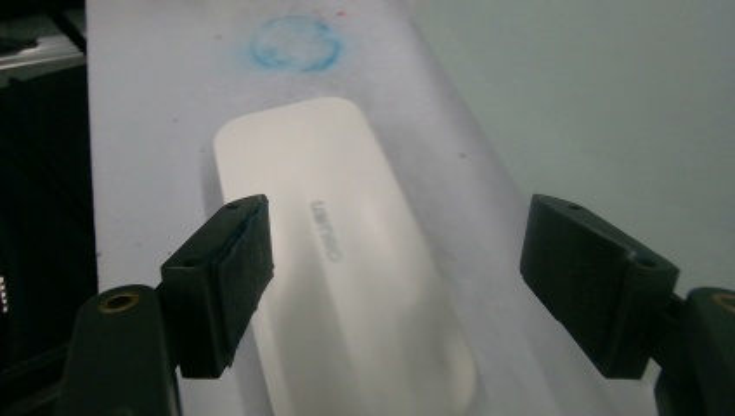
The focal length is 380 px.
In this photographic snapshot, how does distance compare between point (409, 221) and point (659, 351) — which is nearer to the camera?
point (659, 351)

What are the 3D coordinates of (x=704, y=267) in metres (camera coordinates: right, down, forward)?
(0.104, 0.018, 0.115)

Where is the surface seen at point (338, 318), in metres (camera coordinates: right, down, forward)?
(-0.009, 0.035, 0.122)

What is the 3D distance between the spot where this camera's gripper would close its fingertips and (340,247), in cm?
2.7

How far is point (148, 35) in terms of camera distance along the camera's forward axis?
202mm

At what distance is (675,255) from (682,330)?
7.8 cm

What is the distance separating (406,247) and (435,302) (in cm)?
2.1

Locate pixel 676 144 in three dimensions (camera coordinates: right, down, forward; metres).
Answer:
(0.098, -0.020, 0.117)

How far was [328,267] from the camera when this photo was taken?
5.08 inches

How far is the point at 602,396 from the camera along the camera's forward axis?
0.437 feet

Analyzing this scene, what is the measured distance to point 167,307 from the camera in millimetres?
67

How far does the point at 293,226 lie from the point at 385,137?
69mm

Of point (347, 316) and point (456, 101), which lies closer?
point (347, 316)

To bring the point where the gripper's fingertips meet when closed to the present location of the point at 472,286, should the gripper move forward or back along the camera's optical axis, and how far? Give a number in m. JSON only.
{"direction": "forward", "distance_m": 0.036}

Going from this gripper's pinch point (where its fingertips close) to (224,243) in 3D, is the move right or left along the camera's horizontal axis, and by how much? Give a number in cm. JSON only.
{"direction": "left", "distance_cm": 3.7}

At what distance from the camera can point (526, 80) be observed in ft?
0.524

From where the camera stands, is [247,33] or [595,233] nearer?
[595,233]

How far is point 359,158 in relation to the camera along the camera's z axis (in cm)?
14.7

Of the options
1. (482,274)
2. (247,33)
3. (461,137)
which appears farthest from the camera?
(247,33)

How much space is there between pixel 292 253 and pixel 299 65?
0.114 metres

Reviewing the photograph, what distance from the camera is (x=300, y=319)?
12.1cm

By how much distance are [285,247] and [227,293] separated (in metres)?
0.061

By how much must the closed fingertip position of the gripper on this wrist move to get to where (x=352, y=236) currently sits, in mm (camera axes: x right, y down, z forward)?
(-14, 2, 22)

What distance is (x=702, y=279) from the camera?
116 mm

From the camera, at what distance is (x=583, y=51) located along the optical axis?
139 mm

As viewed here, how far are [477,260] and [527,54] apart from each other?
89mm

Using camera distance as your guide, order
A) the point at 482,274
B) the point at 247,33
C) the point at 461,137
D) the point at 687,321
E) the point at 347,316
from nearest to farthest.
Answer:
the point at 687,321 < the point at 347,316 < the point at 482,274 < the point at 461,137 < the point at 247,33
